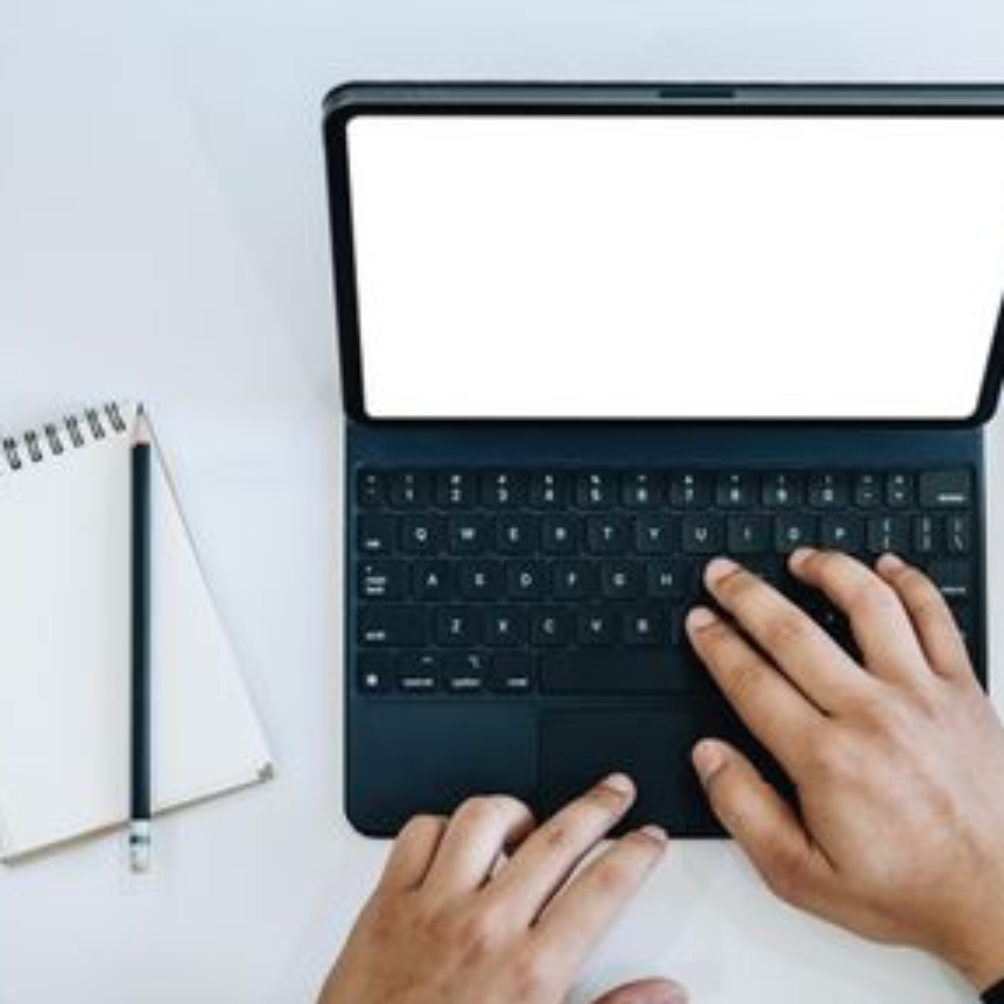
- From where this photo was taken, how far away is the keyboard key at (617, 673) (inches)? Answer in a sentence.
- Seen from the camera, the keyboard key at (617, 673) lies at a depth of 32.6 inches.
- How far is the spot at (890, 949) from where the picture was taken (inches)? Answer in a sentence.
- The photo places the spot at (890, 949) at a depth of 32.5 inches.
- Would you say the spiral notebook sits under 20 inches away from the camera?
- No.
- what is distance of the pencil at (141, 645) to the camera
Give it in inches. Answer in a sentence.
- Measured from the camera, the pencil at (141, 645) is 32.1 inches away.
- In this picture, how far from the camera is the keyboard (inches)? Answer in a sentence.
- Relative to the camera, the keyboard sits at a depth of 32.8 inches.
